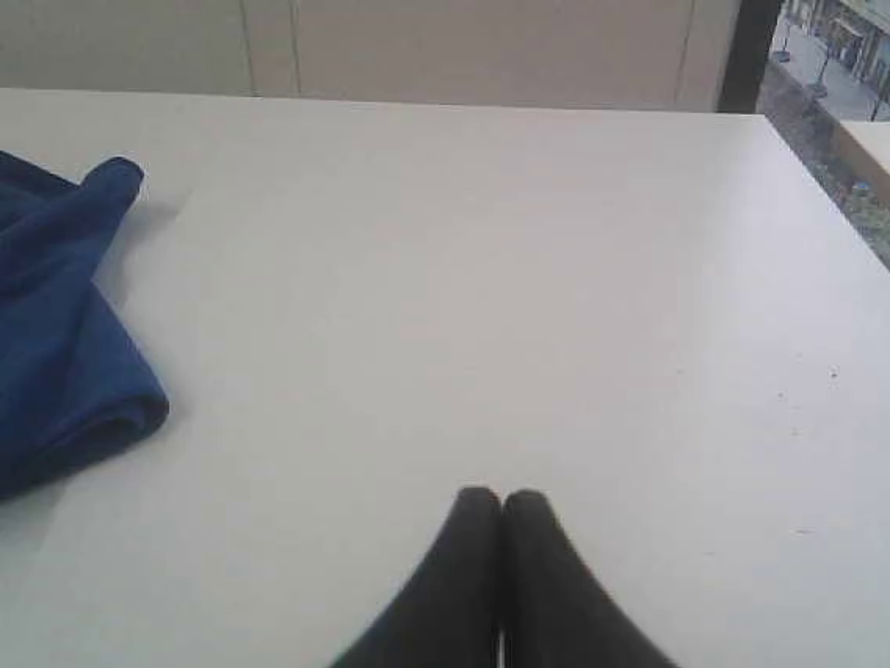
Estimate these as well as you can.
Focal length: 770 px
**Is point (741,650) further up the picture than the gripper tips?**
No.

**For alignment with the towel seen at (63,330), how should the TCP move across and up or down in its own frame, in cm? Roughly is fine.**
It's 21 centimetres to the left and 5 centimetres down in the gripper's frame.

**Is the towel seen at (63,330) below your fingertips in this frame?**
No.

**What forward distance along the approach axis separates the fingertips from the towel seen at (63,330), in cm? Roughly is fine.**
It's 26 centimetres.

